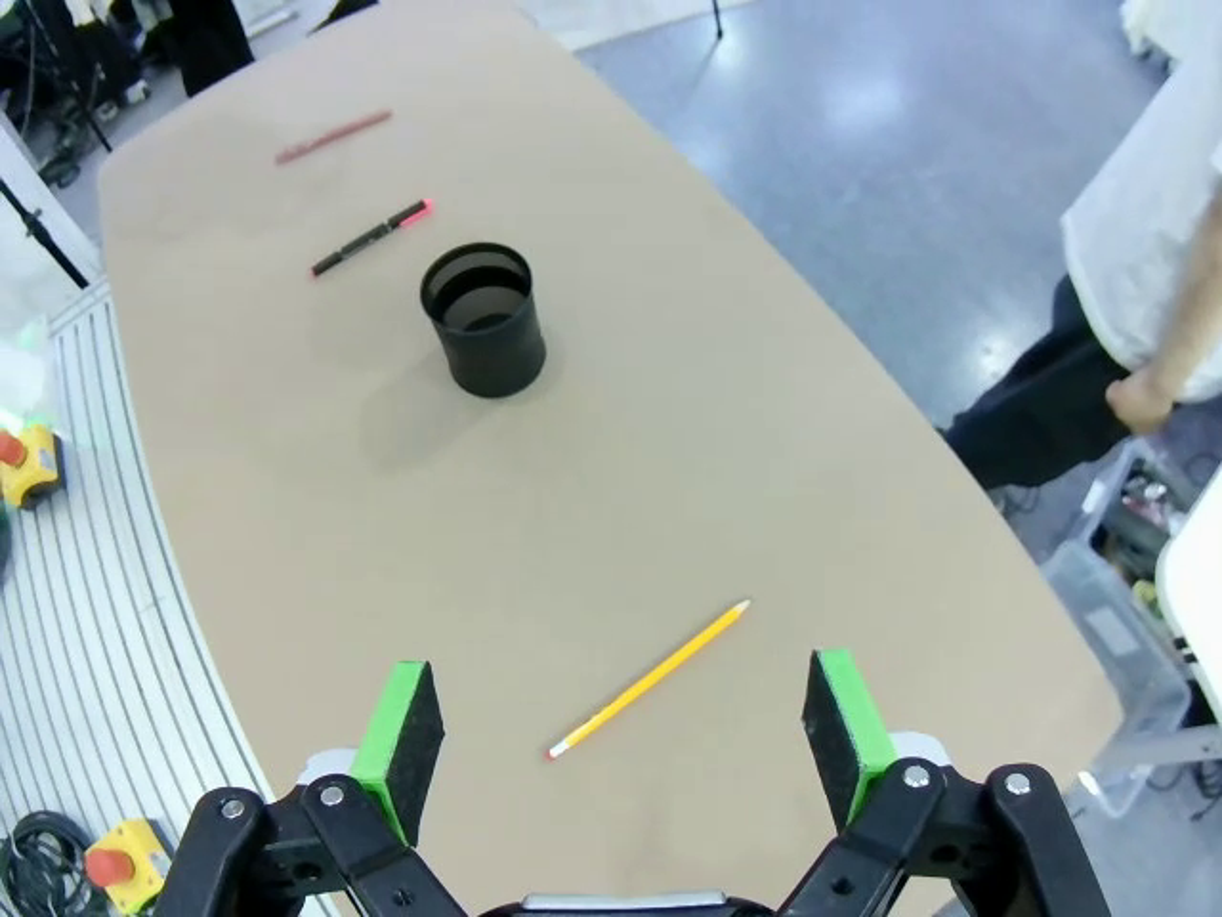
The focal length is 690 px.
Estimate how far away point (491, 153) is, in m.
0.660
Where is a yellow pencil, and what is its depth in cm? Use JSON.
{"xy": [728, 616], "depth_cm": 48.4}
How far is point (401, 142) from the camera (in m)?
0.672
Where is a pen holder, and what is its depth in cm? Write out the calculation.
Position in the image: (478, 291)
Opposite edges: (468, 244), (498, 396)
Size in the image = √((498 − 468)² + (396 − 244)²) = 155 px
True size ≈ 12.3 cm
Distance from the camera = focal length × true size ÷ size in the image = 690 × 12.3 ÷ 155 = 54.8 cm
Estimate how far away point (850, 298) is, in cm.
170.6
